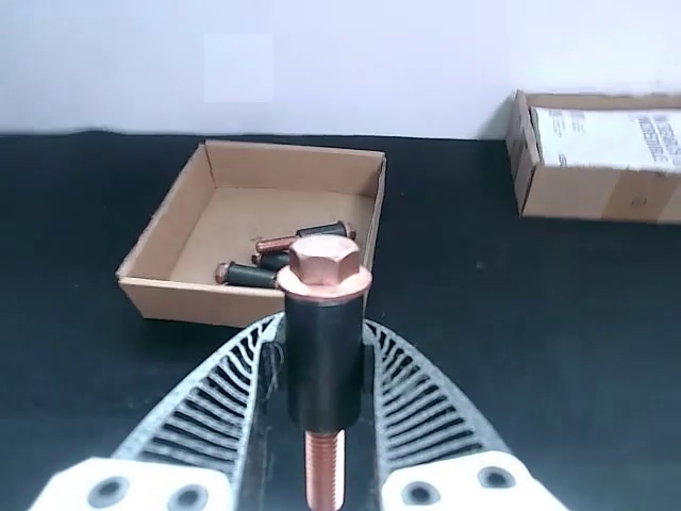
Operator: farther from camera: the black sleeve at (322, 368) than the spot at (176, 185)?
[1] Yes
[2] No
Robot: 2
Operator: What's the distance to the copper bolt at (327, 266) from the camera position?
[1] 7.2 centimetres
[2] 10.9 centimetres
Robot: 2
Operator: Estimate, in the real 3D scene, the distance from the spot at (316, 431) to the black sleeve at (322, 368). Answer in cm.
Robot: 1.9 centimetres.
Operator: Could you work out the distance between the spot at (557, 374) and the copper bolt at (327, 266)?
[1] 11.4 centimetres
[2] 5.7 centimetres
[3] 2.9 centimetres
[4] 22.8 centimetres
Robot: 4
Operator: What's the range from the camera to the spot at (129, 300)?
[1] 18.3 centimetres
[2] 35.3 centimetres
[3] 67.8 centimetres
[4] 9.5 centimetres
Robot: 2
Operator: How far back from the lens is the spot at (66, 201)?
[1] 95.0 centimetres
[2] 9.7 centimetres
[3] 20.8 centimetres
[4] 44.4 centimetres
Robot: 4
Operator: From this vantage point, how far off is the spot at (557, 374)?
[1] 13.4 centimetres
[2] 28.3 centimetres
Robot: 2
